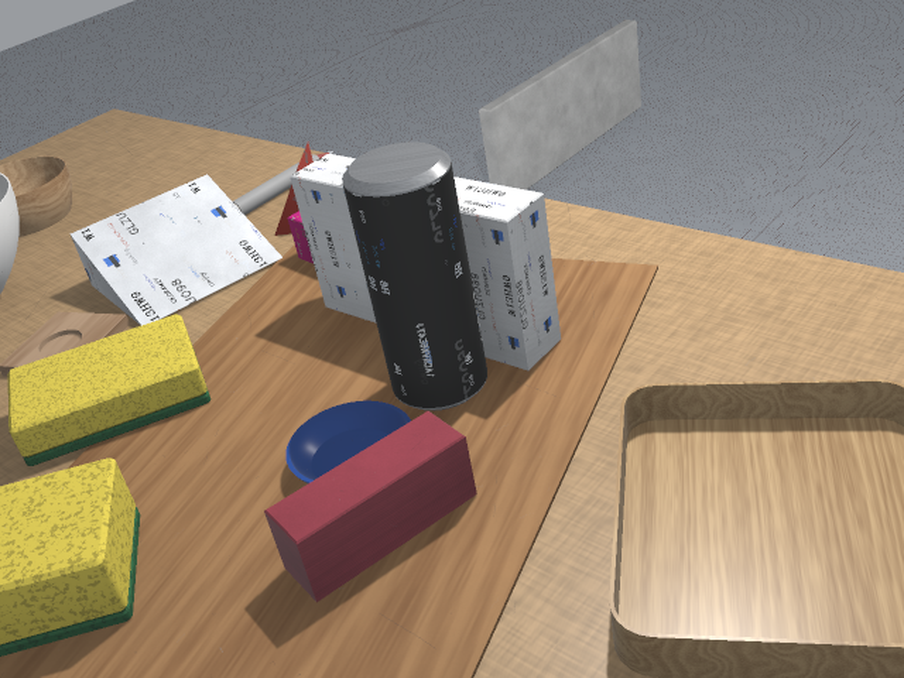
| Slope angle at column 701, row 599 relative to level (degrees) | 0 |
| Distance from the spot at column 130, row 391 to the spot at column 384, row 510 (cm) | 19 |
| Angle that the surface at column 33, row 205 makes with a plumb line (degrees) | 8 |
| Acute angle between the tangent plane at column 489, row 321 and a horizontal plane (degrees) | 90 |
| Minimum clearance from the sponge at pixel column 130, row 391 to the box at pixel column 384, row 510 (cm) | 15 |
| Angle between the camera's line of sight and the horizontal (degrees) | 33 |
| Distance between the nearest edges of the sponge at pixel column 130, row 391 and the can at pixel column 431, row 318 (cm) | 11 |
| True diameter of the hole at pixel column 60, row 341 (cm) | 3 |
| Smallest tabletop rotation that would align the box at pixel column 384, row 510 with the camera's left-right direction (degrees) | 38 |
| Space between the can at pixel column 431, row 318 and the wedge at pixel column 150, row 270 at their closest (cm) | 18 |
